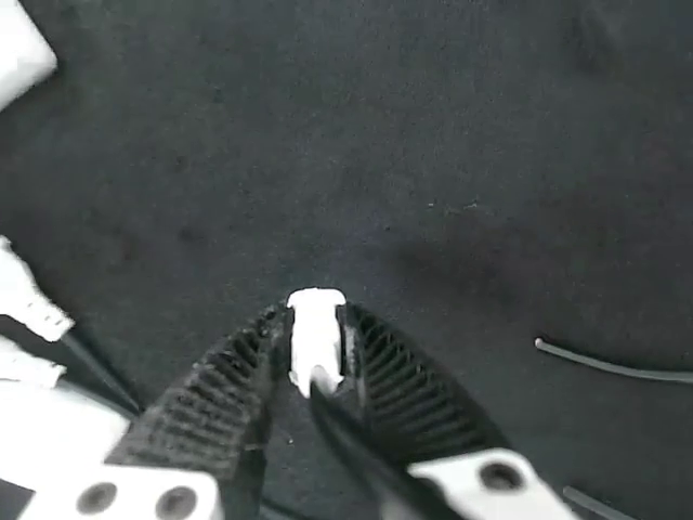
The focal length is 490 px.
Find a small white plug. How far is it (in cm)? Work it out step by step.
Location: (316, 330)
Edge pixels: (291, 343), (340, 341)
Apparent size = √((340 - 291)² + (343 - 341)²) = 49 px
True size ≈ 1.2 cm
Depth = focal length × true size / apparent size = 490 × 1.2 / 49 = 12.0 cm
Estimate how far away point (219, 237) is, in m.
0.177
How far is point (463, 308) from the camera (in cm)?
18.4
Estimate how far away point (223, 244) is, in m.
0.178
